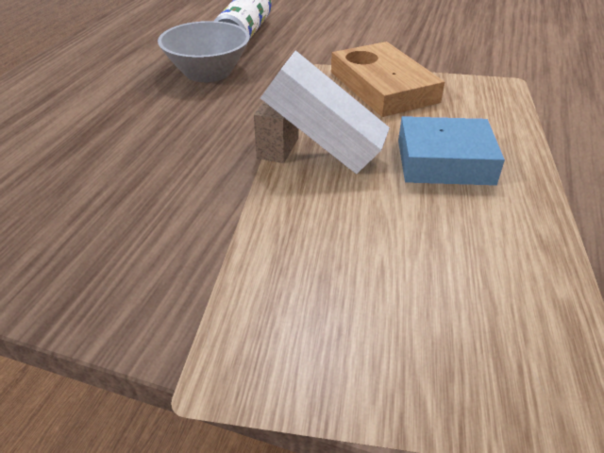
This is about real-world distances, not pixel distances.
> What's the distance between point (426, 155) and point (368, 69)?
about 19.8 cm
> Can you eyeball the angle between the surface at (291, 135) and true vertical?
about 0 deg
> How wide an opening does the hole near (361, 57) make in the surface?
about 4.2 cm
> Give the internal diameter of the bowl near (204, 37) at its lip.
about 10.8 cm
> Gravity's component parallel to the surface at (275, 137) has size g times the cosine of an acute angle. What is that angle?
about 0 deg
